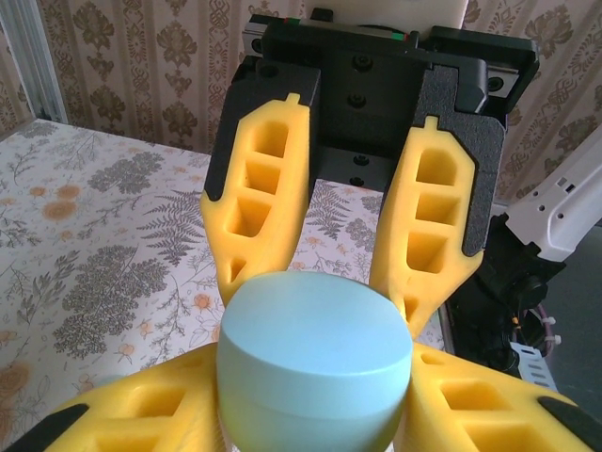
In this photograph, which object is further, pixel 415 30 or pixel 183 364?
pixel 415 30

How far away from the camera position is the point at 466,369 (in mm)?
72

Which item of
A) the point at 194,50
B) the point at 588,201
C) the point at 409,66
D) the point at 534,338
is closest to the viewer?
the point at 409,66

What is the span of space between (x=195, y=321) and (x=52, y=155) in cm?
39.9

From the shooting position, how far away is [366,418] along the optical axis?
0.199 ft

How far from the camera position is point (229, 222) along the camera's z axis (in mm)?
104

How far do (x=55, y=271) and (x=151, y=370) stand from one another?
44.0 centimetres

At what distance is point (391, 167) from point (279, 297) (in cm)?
8.9

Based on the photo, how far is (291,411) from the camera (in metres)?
0.06

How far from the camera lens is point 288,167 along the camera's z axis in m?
0.10

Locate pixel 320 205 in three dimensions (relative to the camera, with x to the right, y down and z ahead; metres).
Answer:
(0.027, -0.034, 0.609)

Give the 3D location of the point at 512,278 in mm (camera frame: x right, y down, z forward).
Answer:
(220, 55, 385)

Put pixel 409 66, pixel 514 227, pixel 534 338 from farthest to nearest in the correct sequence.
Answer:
pixel 534 338, pixel 514 227, pixel 409 66

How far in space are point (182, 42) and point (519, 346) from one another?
2.232ft

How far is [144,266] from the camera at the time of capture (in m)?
0.46

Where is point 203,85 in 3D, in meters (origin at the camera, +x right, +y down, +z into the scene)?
(-0.179, -0.252, 0.650)

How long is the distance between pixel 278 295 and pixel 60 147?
2.222 feet

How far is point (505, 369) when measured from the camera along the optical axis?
42.3cm

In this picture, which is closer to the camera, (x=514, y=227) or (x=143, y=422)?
(x=143, y=422)

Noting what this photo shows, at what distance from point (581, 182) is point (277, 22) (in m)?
0.34

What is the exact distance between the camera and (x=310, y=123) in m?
0.11

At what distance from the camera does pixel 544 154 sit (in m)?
0.66

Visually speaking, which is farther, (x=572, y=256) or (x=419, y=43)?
(x=572, y=256)
